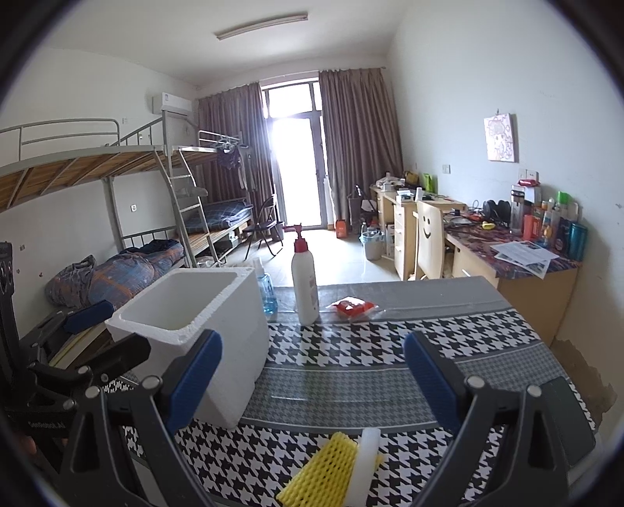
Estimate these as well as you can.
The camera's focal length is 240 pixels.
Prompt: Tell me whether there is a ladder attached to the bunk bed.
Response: Yes, a metal ladder leads up to the top bunk.

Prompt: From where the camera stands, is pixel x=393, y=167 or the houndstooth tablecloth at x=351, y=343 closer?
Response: The houndstooth tablecloth at x=351, y=343.

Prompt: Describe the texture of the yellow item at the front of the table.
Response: Mesh-like, with rows of small holes

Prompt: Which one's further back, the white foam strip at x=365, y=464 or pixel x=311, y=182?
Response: Pixel x=311, y=182.

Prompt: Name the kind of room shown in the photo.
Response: A dorm-style bedroom

